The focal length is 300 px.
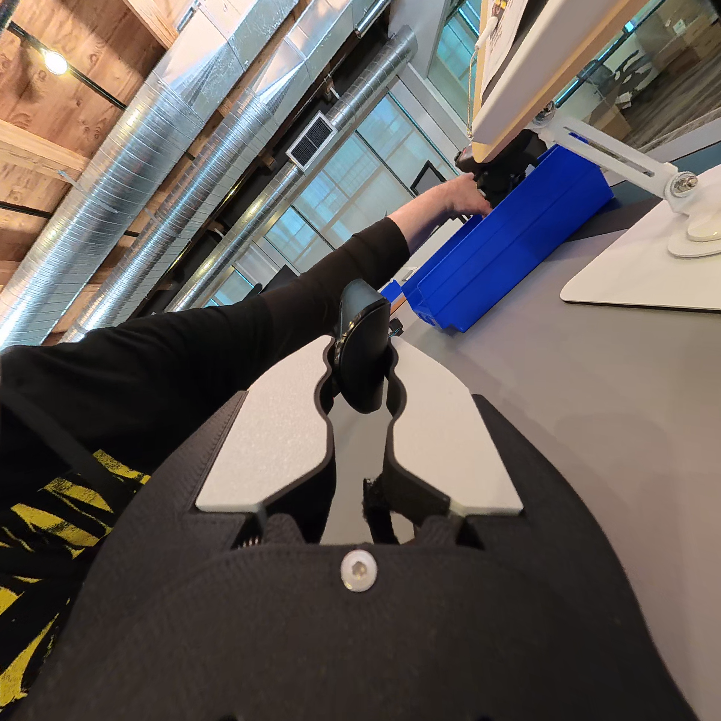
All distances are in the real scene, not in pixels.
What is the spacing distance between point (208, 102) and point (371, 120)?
323.8cm

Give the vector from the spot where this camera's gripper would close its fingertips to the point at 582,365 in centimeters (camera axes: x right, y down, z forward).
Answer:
(15.9, 1.3, 7.2)

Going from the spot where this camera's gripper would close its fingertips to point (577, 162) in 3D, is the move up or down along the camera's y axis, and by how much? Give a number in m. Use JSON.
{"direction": "up", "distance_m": 0.246}

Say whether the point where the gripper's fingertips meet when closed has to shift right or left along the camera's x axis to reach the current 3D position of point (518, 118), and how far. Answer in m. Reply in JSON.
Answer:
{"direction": "right", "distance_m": 0.119}

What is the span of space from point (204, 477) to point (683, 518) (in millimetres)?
169

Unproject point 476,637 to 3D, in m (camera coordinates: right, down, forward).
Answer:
(0.016, 0.039, 0.043)

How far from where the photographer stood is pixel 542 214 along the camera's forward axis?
1.332ft

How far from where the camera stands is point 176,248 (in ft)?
11.054

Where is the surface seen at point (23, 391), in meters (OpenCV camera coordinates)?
(-0.330, 0.031, 0.296)

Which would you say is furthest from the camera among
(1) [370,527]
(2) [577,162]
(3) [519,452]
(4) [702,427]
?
(2) [577,162]

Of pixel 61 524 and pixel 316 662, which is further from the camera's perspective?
pixel 61 524

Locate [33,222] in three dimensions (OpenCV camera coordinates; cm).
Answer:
(-298.0, -126.0, 276.1)

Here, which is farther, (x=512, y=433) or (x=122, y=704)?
(x=512, y=433)

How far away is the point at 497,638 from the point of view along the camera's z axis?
43 mm

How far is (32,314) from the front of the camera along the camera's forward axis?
2.683 metres

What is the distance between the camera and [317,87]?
369.7 cm

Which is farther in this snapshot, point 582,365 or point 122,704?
point 582,365

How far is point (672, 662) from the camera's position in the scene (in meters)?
0.093

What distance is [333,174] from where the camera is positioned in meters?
4.970

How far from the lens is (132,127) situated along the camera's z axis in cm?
223.9

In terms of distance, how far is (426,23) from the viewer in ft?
11.627

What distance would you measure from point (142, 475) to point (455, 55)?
6.066 m

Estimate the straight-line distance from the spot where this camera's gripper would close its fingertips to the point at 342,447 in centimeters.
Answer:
37.4

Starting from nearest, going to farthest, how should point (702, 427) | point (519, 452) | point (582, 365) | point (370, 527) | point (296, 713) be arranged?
1. point (296, 713)
2. point (519, 452)
3. point (702, 427)
4. point (582, 365)
5. point (370, 527)

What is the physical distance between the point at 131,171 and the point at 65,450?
9.938ft

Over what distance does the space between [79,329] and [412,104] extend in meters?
5.467

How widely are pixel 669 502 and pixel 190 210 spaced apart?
12.715 ft
